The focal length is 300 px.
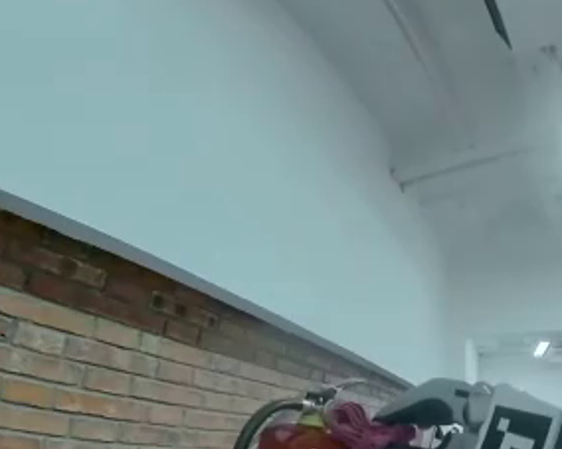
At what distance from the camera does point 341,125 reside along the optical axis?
1.733 meters

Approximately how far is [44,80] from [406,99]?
89.43 inches

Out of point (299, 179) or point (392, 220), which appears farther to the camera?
point (392, 220)

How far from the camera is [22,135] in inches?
17.04

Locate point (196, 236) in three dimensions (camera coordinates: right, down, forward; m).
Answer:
(-0.196, 0.023, 0.700)

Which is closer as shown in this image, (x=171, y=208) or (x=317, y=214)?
(x=171, y=208)

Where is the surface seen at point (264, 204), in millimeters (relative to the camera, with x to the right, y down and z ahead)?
(-50, -61, 953)

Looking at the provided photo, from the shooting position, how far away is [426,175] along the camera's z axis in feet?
7.635

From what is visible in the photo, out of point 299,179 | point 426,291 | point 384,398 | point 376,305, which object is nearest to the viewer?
point 299,179

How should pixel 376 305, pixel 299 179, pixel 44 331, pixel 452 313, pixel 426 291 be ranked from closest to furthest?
1. pixel 44 331
2. pixel 299 179
3. pixel 376 305
4. pixel 426 291
5. pixel 452 313

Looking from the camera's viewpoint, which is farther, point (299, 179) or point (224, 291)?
point (299, 179)

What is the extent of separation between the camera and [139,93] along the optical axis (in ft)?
2.258

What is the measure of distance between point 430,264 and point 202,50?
2.644m

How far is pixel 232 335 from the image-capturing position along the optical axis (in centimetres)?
88.8

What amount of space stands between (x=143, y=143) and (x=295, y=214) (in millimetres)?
581

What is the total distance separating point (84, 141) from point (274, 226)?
0.595 m

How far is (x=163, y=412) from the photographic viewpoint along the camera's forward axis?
2.024ft

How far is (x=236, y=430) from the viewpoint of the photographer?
79.2cm

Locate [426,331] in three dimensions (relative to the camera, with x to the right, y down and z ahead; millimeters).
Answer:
(1197, 770, 2327)

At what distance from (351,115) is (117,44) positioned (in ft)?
4.939

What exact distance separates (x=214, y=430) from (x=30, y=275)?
26.62 inches

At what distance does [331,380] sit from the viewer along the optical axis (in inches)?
51.49

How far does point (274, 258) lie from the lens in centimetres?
92.4
